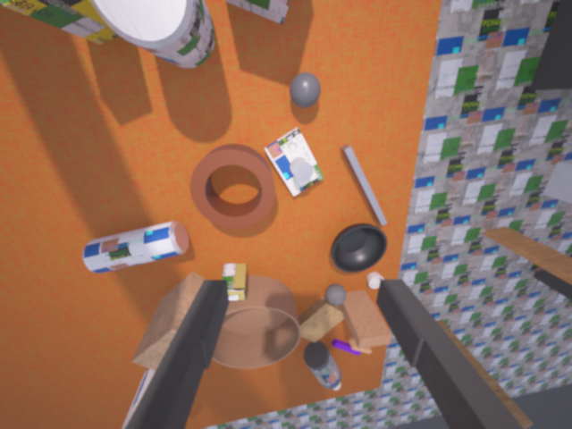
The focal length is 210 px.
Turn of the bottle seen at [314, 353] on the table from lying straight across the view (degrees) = 66
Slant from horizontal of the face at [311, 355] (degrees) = 90
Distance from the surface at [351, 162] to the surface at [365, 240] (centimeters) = 16.6
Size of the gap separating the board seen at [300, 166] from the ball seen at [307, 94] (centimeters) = 2.6
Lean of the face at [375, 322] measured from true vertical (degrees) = 0
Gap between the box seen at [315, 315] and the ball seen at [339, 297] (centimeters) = 0.8
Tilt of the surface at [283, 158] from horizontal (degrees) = 0
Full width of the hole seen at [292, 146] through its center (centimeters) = 1.4
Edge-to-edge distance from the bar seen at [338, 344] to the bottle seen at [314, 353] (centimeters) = 1.5
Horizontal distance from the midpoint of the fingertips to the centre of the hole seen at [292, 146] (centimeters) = 4.1
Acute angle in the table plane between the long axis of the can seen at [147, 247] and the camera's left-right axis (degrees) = 11
